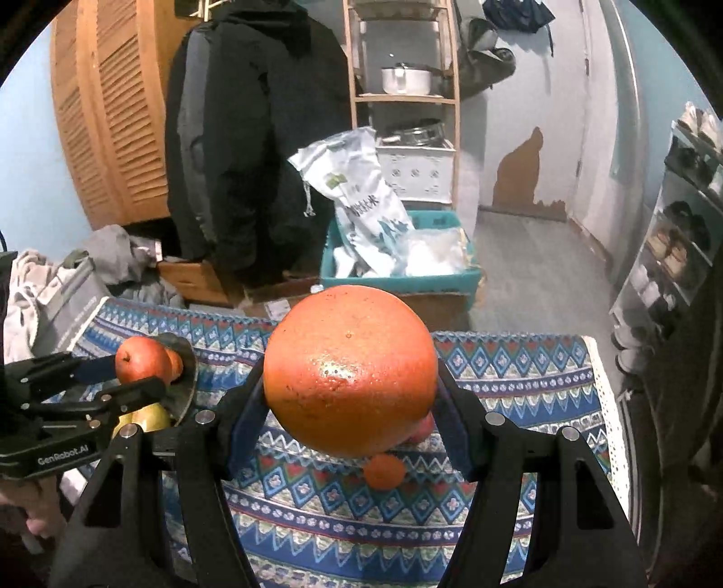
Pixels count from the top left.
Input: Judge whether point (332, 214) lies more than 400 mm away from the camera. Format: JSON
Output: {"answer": true}
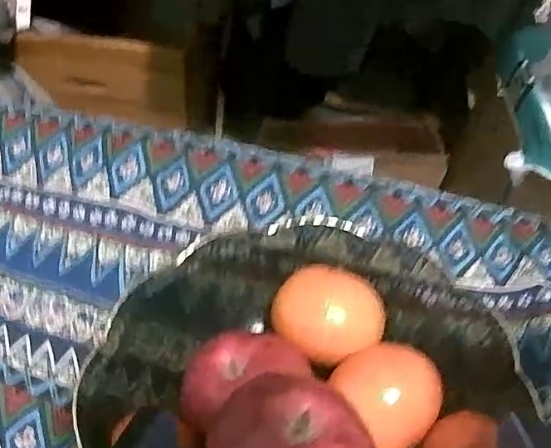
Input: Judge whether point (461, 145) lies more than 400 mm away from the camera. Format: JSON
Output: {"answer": true}
